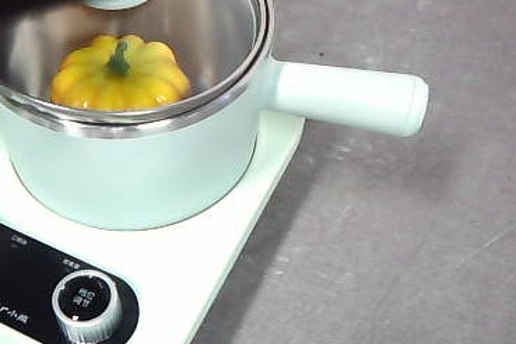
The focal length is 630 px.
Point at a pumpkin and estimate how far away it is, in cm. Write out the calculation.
Position in the image: (116, 74)
Endpoints: (58, 72), (182, 72)
Size in pixels = 182 - 58 = 124 px
Actual size ≈ 7.0 cm
Depth = focal length × actual size / size in pixels = 630 × 7.0 / 124 = 35.6 cm
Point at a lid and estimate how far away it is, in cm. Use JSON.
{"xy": [210, 7], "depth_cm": 35.0}
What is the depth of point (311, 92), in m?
0.328
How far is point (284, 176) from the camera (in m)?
0.446
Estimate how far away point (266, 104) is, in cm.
33.7
